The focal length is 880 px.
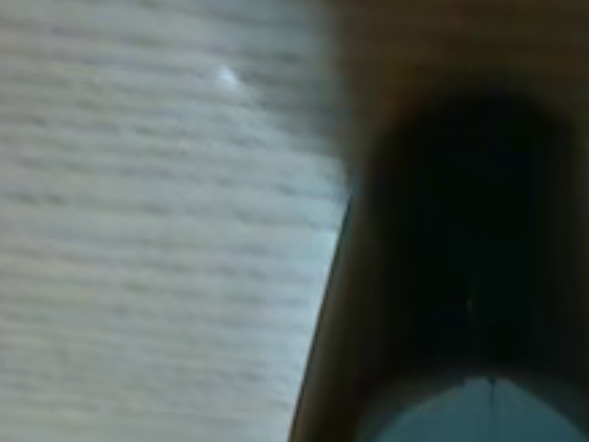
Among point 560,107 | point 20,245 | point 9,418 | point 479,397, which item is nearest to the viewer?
point 479,397

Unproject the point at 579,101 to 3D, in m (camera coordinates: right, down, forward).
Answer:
(0.036, -0.015, 0.107)

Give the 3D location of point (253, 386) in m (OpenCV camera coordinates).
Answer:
(-0.006, 0.026, 0.144)

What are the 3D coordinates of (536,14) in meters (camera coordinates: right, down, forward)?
(0.029, -0.024, 0.101)

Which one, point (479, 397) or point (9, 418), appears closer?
point (479, 397)

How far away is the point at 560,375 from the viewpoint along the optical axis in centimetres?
6.8

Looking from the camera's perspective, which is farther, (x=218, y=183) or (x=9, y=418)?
(x=9, y=418)

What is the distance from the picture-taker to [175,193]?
0.125 m

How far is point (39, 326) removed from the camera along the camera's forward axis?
0.143m

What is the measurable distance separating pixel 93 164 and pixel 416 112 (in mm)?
44

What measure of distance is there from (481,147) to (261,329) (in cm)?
5.0

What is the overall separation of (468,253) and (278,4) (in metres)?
0.042

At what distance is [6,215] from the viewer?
131 millimetres

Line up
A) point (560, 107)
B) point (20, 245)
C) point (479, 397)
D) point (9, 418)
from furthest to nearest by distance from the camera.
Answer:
1. point (9, 418)
2. point (20, 245)
3. point (560, 107)
4. point (479, 397)

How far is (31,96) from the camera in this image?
0.391 ft

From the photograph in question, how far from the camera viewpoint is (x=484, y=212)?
8.8 centimetres

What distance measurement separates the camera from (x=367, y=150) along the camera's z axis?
0.116 metres

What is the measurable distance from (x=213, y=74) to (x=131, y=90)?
1.1cm

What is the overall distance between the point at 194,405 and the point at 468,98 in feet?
0.232

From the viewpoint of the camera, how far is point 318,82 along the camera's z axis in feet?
0.365

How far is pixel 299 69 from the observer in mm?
110

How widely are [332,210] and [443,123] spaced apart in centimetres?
2.1

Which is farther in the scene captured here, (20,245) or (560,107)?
(20,245)
